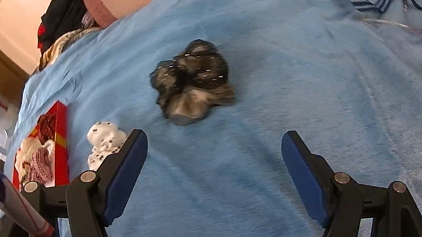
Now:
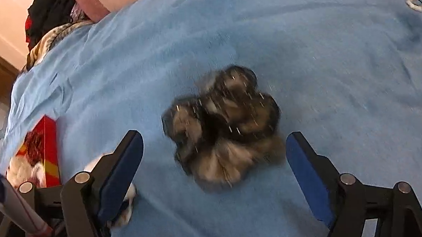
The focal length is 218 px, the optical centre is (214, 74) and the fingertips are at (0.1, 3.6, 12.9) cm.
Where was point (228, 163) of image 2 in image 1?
[191, 102]
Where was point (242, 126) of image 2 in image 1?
[200, 74]
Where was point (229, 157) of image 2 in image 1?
[192, 97]
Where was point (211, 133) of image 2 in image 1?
[181, 83]
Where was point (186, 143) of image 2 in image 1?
[165, 91]
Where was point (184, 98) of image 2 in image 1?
[165, 63]
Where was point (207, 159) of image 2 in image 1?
[177, 100]
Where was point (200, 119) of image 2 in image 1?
[175, 74]
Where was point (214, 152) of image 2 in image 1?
[182, 95]
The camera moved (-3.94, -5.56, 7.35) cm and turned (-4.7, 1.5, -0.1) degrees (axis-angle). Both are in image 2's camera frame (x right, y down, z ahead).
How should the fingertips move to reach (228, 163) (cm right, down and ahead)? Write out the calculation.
In image 1: (191, 102)
Lens distortion: small
With the camera's turn undone = (191, 102) rotated by (4.7, -1.5, 0.1) degrees = (185, 84)
Disparity in y = 84 − 163 = -79 px
Pixels from centre = 84 − 74 = 10 px
Depth = (focal length × move down − pixels from centre × move ahead) / disparity = (218 × (-5.56) − 10 × 7.35) / (-79) = (-1212.08 − 73.5) / (-79) = -1285.58 / (-79) = 16.3 cm
Right of the camera ≈ 1.1 cm
Down from the camera ≈ 7.0 cm
Offset = (right, down, depth) − fingertips = (1.1, 7.0, 16.3) − (0.1, 3.6, 12.9) = (1.0, 3.4, 3.4) cm
Would the fingertips close on that exact spot? no
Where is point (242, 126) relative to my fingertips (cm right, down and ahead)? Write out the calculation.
In image 1: (200, 74)
Lens distortion: small
With the camera's turn undone = (200, 74) rotated by (4.7, -1.5, 0.1) degrees = (194, 56)
Disparity in y = 56 − 126 = -70 px
Pixels from centre = 56 − 74 = -18 px
Depth = (focal length × move down − pixels from centre × move ahead) / disparity = (218 × (-5.56) − (-18) × 7.35) / (-70) = (-1212.08 − (-132.3)) / (-70) = -1079.78 / (-70) = 15.4 cm
Right of the camera = (x − centre x) × depth / focal length = (242 − 214) × 15.4 / 218 = 2.0 cm
Down from the camera = (y − centre y) × depth / focal length = (126 − 74) × 15.4 / 218 = 3.7 cm
Offset = (right, down, depth) − fingertips = (2.0, 3.7, 15.4) − (0.1, 3.6, 12.9) = (1.9, 0.1, 2.5) cm
Would the fingertips close on that exact spot? no
